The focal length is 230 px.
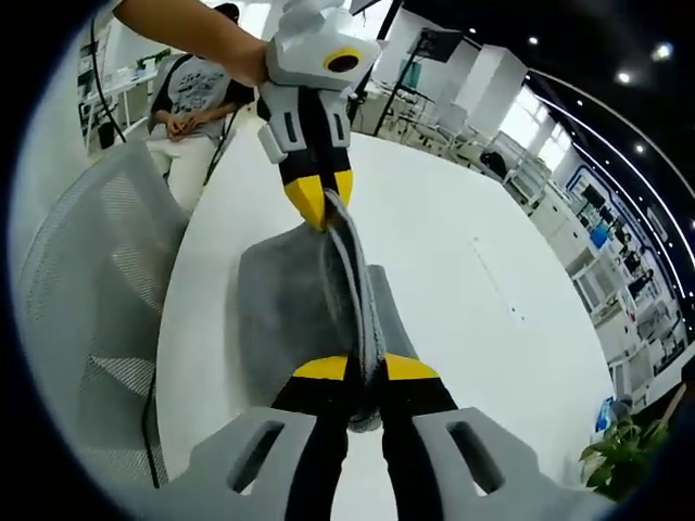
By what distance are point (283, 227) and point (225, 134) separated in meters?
0.864

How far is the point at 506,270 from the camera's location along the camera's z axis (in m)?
0.486

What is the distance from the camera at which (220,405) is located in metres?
0.165

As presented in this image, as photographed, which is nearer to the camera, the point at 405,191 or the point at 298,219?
the point at 298,219

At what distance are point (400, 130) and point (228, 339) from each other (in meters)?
3.401

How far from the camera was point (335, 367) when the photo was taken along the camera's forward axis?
0.314ft

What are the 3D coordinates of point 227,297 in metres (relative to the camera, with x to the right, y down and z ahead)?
(-0.161, 0.051, 0.245)

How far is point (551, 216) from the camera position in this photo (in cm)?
194.6

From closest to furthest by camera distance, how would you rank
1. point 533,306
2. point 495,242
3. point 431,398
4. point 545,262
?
point 431,398 → point 533,306 → point 495,242 → point 545,262

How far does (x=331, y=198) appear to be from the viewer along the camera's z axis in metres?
0.190

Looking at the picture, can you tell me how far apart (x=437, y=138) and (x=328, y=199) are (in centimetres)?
325.6

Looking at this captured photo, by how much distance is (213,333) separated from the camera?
21.1cm

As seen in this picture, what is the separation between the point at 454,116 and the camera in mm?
2834

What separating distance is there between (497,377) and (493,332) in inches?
3.34

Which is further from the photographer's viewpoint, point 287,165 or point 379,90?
point 379,90

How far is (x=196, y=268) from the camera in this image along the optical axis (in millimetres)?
250

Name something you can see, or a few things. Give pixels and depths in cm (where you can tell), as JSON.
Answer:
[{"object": "towel", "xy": [315, 293]}, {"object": "seated person", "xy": [201, 92], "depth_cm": 62.5}, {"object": "chair", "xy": [76, 315]}]

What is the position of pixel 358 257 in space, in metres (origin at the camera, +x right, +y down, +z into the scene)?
(0.000, 0.001, 0.150)
